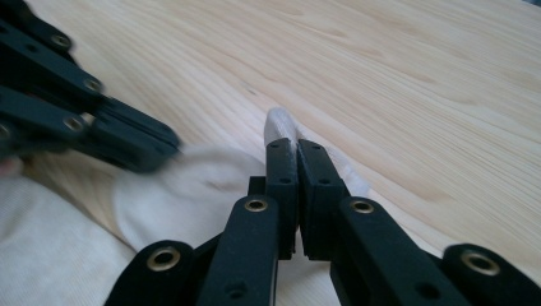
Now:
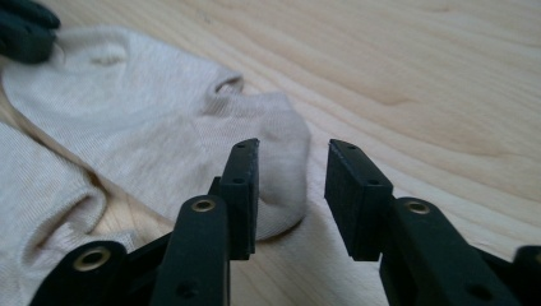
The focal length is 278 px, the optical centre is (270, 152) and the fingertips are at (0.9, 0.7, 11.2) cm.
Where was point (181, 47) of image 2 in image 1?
[226, 118]
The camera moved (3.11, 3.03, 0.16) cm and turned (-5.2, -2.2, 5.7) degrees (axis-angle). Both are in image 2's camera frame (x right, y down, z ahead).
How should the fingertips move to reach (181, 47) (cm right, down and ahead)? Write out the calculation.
Same point in image 1: (226, 118)
Lens distortion: small
With the camera's turn undone = (226, 118) rotated by (5.2, 2.2, -5.7) degrees = (232, 96)
Disparity in x = 232 - 181 = 51 px
Pixels from centre = 232 - 270 = -38 px
Depth = (focal length * move right - pixels from centre * move ahead) / disparity = (278 * 3.11 - (-38) * 0.16) / 51 = (864.58 - (-6.08)) / 51 = 870.66 / 51 = 17.1 cm
Right of the camera = (x - centre x) * depth / focal length = (181 - 270) * 17.1 / 278 = -5.5 cm
Down from the camera = (y - centre y) * depth / focal length = (47 - 152) * 17.1 / 278 = -6.5 cm
Offset = (right, down, depth) - fingertips = (-5.5, -6.5, 17.1) - (0.9, 0.7, 11.2) = (-6.4, -7.2, 5.9) cm
Between the fingers? no
